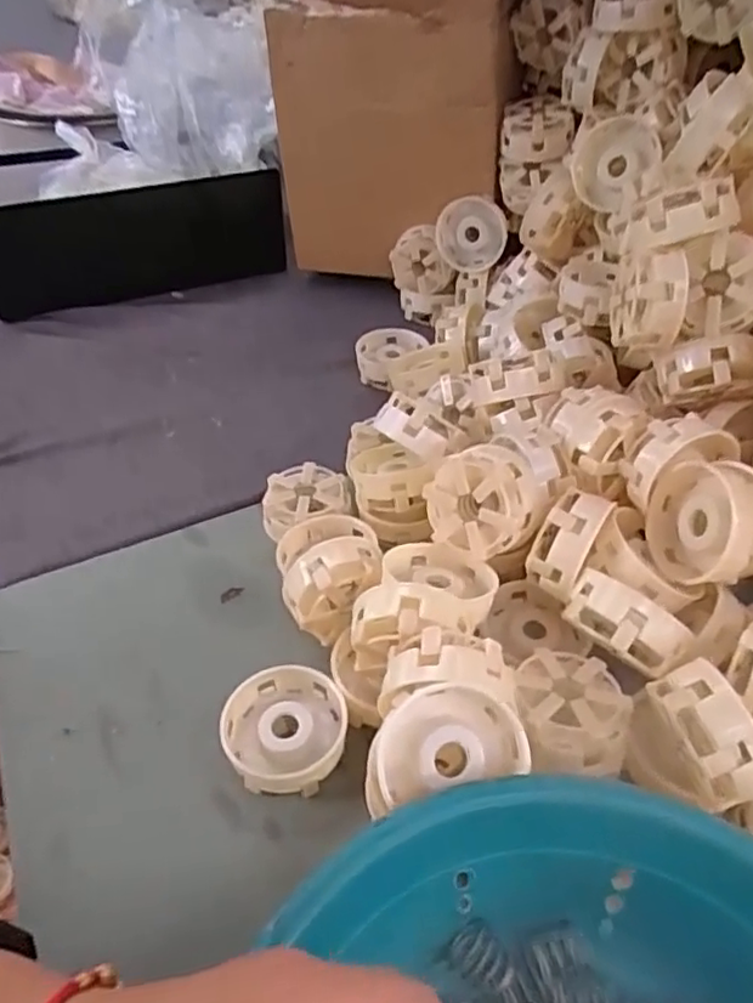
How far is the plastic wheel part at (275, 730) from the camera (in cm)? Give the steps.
Edge pixels: (283, 665), (283, 795)
True size ~ 7.1 cm
Size in pixels = 795 - 665 = 130 px
Focal length ~ 720 px
Depth = focal length * true size / size in pixels = 720 * 7.1 / 130 = 39.3 cm
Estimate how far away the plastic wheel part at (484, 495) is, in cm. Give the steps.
Edge pixels: (423, 497), (546, 497)
True size ~ 7.4 cm
Size in pixels = 546 - 423 = 123 px
Depth = focal length * true size / size in pixels = 720 * 7.4 / 123 = 43.3 cm
